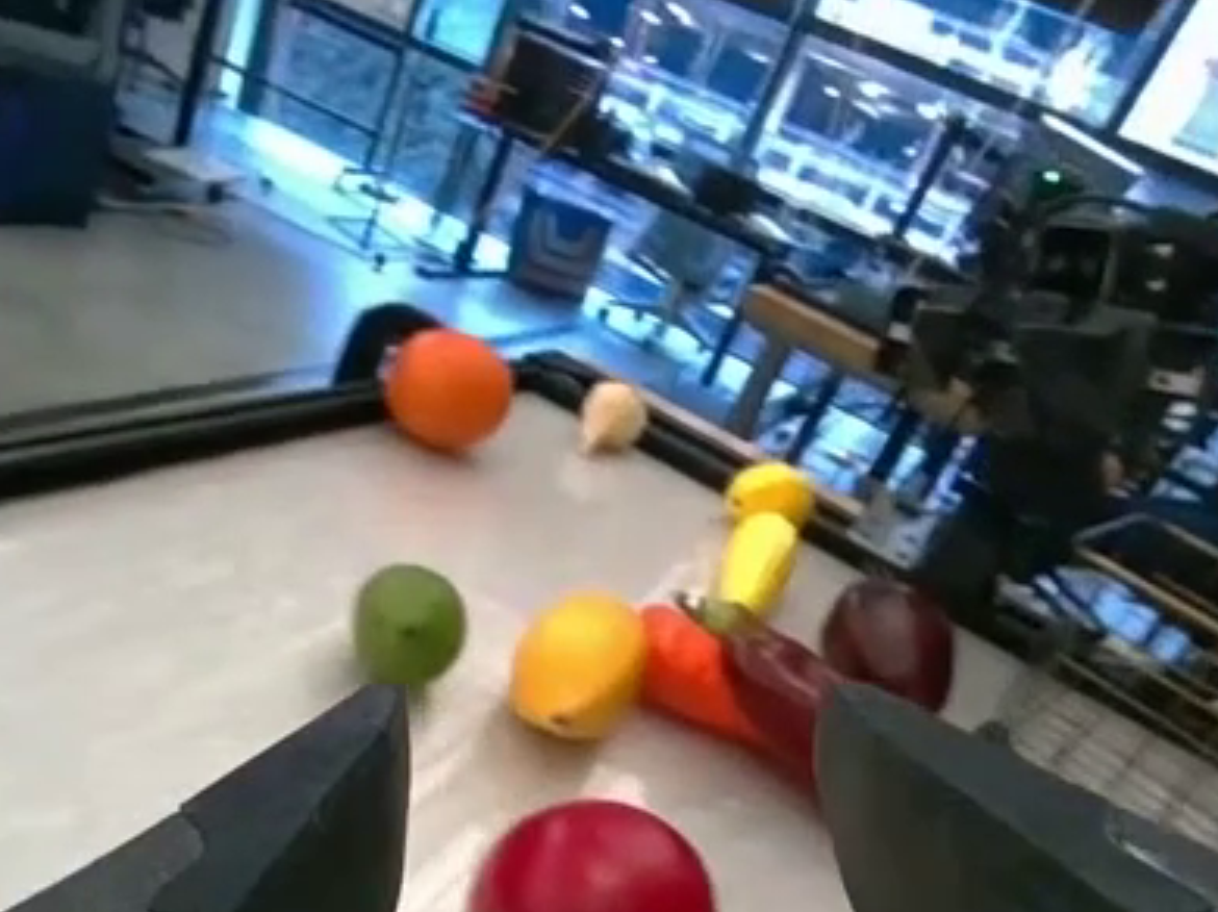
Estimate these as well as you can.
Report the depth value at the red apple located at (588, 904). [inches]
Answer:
10.2 inches, roughly.
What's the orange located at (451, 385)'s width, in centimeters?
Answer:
Maybe 7.3 centimeters.
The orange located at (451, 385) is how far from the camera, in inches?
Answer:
Around 23.7 inches.
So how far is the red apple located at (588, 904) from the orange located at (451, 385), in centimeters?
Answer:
Somewhere around 39.7 centimeters.
